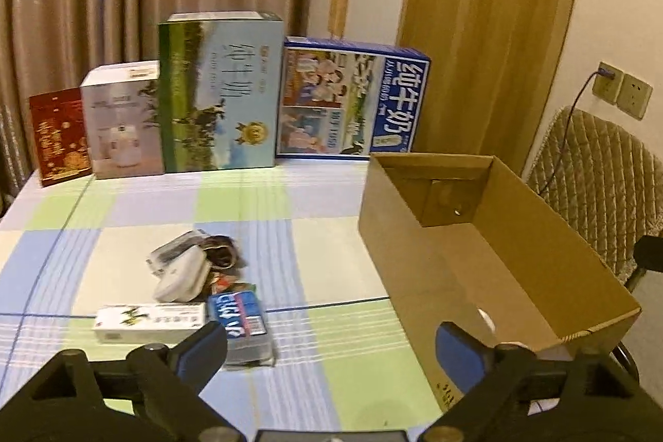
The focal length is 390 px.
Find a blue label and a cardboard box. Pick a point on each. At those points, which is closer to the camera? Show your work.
Blue label: at (237, 312), depth: about 38.5 cm
Cardboard box: at (458, 235), depth: about 59.9 cm
Compare the depths: 38.5 < 59.9
Answer: blue label
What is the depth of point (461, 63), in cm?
79.0
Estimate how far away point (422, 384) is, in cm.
37.8
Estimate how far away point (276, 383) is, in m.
0.363
